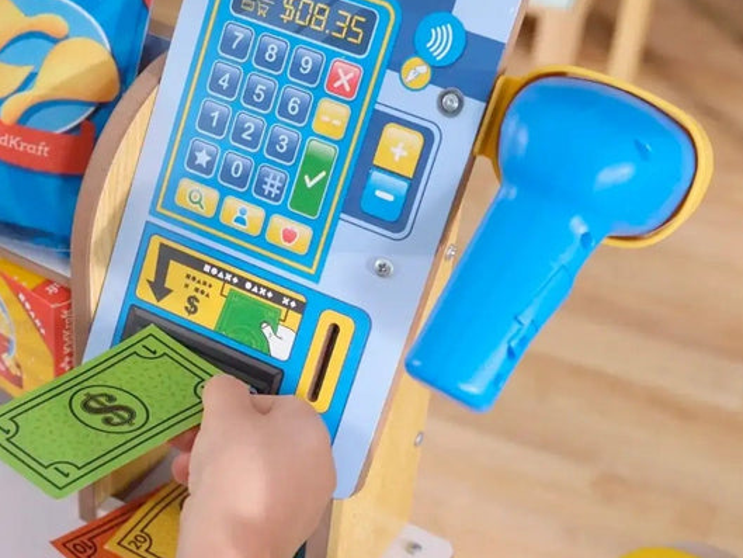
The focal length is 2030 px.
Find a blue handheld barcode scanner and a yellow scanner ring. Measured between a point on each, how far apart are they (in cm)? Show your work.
Blue handheld barcode scanner: pixel (555, 215), depth ≈ 75.1 cm
Yellow scanner ring: pixel (648, 97), depth ≈ 75.3 cm
Offset across the image ≈ 5.6 cm
Depth offset = 75.3 − 75.1 = 0.2 cm
Total distance = √(offset across the image² + depth offset²) = √(5.6² + 0.2²) = 5.6 cm
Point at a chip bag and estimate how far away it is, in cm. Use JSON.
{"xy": [35, 65], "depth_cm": 89.6}
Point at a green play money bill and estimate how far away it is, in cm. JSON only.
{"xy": [99, 413], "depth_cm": 83.2}
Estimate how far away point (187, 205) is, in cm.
86.3
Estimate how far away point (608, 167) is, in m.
0.74
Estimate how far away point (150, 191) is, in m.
0.87
